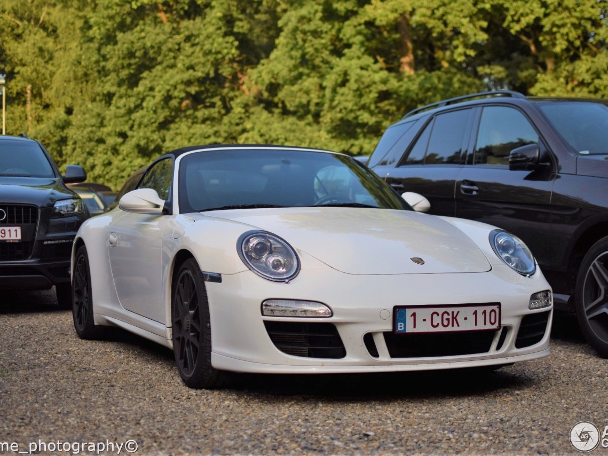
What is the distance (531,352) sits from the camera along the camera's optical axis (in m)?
4.71

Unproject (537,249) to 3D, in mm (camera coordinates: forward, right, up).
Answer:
(6328, 1579, -142)

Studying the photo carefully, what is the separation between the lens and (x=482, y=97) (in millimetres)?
7699

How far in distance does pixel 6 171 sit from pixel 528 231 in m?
5.36

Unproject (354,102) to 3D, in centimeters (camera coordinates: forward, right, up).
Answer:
(2786, 149, 372)

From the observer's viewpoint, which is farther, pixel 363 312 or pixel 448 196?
pixel 448 196

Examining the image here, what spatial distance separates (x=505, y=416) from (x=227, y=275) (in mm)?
1420

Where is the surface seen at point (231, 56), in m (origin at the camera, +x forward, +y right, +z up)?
(37.51, -2.90, 6.86)

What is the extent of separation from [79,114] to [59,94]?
7016mm

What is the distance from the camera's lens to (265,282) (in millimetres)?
4301

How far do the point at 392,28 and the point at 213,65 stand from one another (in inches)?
419

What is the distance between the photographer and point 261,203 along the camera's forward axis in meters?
5.31

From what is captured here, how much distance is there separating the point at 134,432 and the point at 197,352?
0.86 meters

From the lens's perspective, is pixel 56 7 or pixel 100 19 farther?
pixel 56 7

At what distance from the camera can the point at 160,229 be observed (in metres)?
5.28

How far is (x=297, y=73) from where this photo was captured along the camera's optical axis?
30.4 m

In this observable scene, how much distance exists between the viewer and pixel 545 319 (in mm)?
4813

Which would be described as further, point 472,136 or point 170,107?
point 170,107

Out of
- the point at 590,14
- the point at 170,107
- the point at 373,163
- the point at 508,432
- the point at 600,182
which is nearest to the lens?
the point at 508,432

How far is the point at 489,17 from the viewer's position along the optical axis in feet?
89.1

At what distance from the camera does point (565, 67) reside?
25154mm

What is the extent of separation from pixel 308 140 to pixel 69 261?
2292 centimetres

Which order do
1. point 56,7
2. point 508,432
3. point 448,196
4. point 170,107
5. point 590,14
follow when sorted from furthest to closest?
point 56,7, point 170,107, point 590,14, point 448,196, point 508,432
